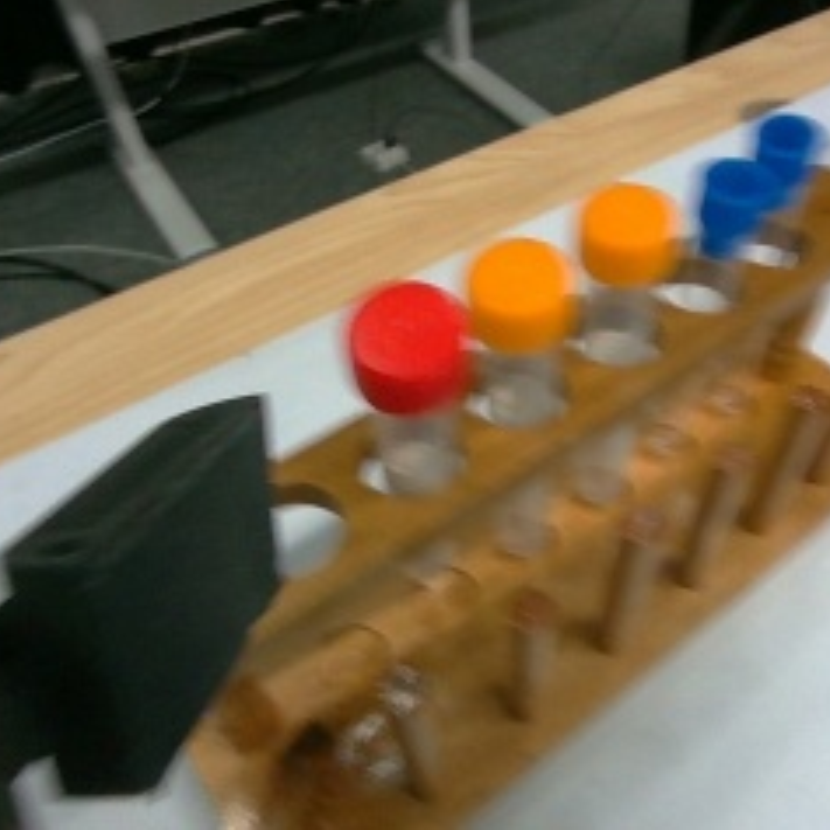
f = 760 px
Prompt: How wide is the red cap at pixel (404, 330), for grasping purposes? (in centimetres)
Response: Somewhere near 1.8 centimetres.

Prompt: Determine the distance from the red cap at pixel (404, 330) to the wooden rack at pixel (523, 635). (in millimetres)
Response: I'd say 72 millimetres.

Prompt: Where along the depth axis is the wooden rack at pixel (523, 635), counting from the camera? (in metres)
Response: Looks like 0.160 metres.

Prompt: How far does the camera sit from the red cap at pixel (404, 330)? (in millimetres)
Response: I'd estimate 125 millimetres.

